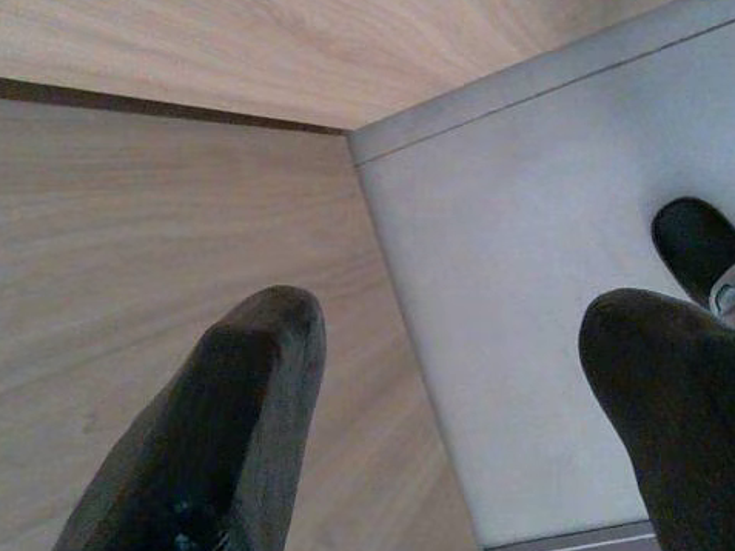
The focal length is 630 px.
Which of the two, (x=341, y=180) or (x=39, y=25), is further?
(x=341, y=180)

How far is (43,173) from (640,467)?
0.35 meters

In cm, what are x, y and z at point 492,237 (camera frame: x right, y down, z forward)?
(14.0, -4.1, 68.6)

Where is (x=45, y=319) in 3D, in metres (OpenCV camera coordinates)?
(-0.162, 0.022, 0.327)

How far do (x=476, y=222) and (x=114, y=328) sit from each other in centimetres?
43.1

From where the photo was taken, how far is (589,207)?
0.64 metres

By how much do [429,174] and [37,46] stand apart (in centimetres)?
47.3

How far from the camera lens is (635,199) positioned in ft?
2.02

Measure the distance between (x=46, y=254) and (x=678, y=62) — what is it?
1.840 feet

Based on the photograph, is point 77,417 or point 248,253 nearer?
point 77,417

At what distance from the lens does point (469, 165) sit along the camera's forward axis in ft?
2.24

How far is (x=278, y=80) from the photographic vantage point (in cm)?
42.8

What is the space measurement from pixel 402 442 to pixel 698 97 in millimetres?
452

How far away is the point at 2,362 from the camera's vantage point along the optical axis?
30.3cm

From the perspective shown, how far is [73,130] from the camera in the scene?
1.216 feet

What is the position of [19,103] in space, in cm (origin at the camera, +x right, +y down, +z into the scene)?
(-18.4, -9.1, 34.4)

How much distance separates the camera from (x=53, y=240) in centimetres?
34.2

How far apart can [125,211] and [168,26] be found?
13.0 cm

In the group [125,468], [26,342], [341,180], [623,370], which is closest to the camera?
[125,468]

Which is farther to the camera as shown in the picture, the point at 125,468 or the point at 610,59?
the point at 610,59

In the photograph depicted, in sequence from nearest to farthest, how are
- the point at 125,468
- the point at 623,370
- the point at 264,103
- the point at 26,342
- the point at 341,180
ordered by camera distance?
the point at 125,468 < the point at 623,370 < the point at 26,342 < the point at 264,103 < the point at 341,180

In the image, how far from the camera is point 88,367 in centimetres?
34.1

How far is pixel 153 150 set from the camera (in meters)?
0.42
